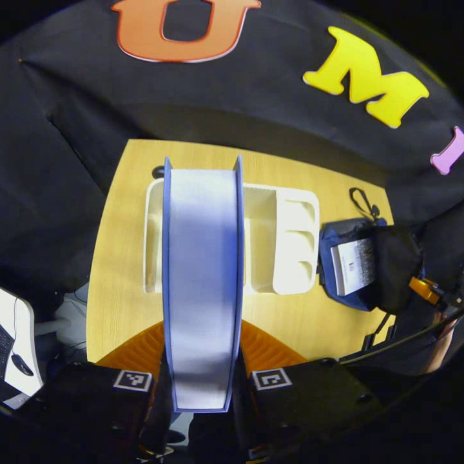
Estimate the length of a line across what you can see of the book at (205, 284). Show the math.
Real size: about 4.7 cm
Edges: (162, 284), (243, 284)
Size in the image = 243 - 162 = 81 px
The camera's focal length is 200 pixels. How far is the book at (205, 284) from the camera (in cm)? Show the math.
Depth = focal length * real size / size in the image = 200 * 4.7 / 81 = 11.6 cm
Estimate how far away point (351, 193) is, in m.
0.587
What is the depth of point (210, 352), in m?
0.107
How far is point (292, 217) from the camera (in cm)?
35.7
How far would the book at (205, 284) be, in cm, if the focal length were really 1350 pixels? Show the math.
Depth = focal length * real size / size in the image = 1350 * 4.7 / 81 = 78.3 cm
